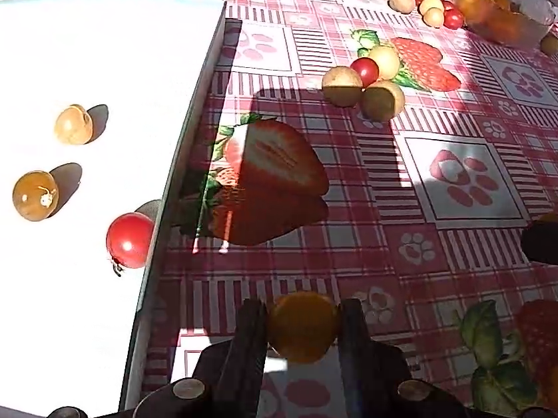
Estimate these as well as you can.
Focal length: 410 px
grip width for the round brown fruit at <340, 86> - 24mm
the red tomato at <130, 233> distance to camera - 147mm
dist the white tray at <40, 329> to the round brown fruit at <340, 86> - 199mm
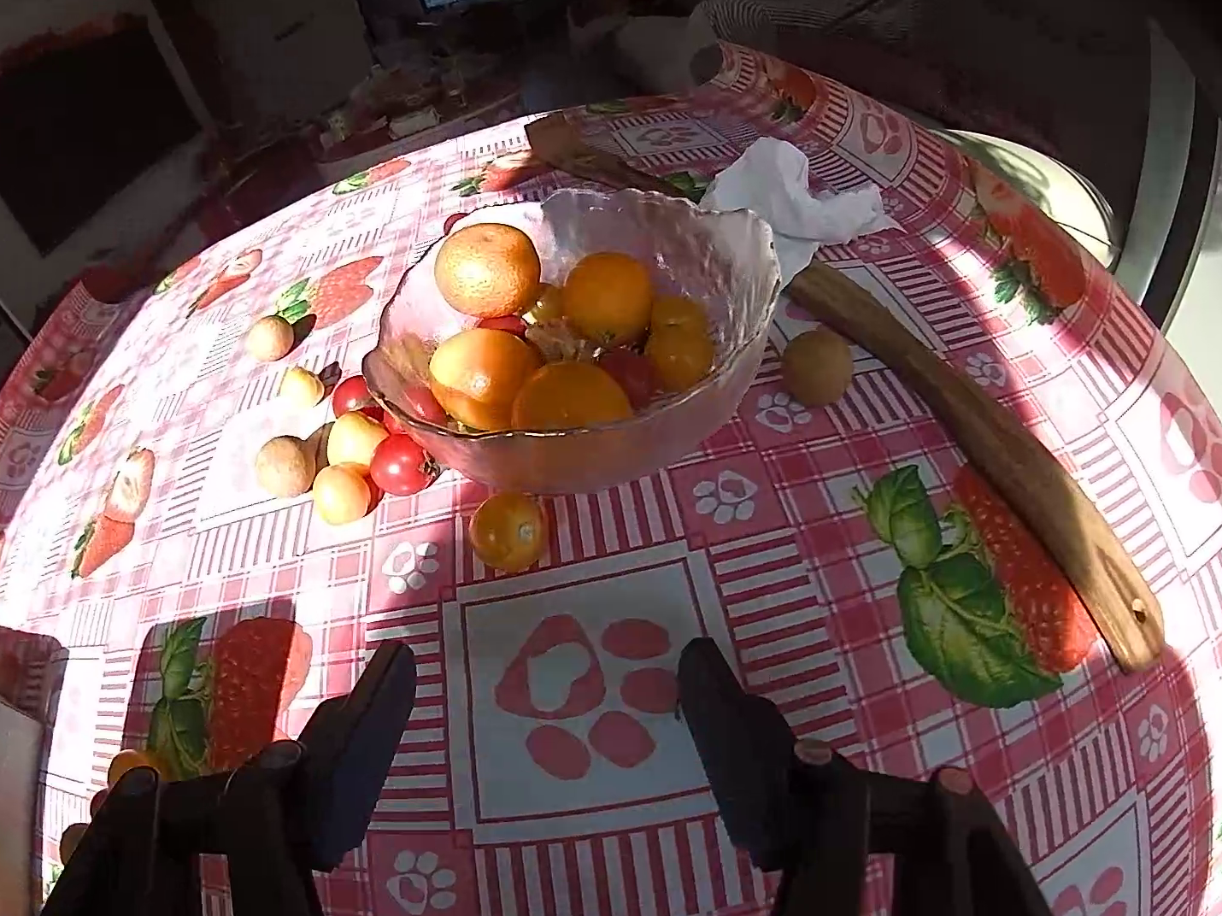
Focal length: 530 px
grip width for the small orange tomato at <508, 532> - 21mm
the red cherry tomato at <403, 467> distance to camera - 162mm
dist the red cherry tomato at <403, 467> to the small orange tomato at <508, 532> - 46mm
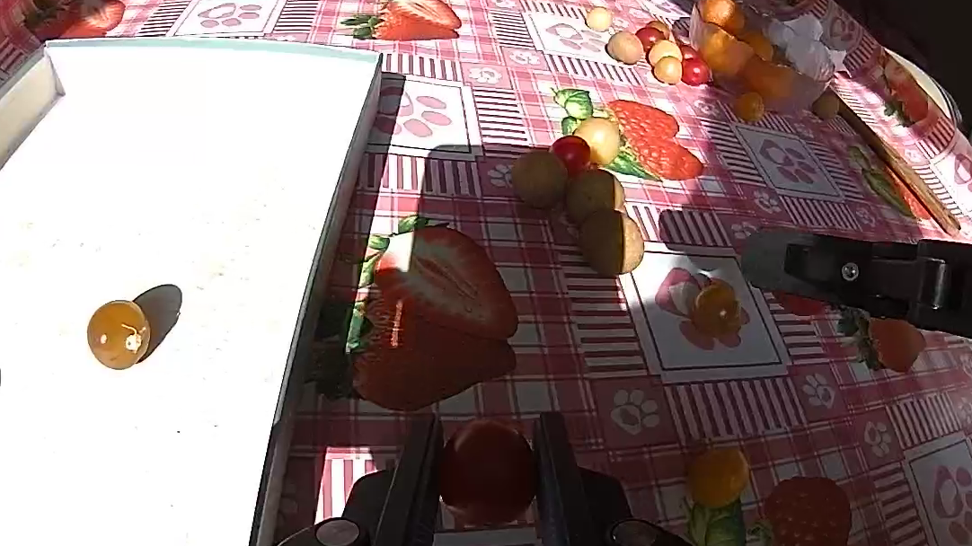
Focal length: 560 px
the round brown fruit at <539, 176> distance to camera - 233mm
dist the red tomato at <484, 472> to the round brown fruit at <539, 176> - 152mm
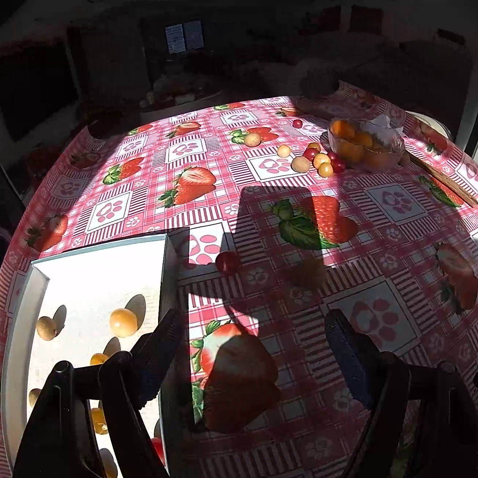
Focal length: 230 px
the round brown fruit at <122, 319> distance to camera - 151mm
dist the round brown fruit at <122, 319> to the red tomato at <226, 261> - 99mm
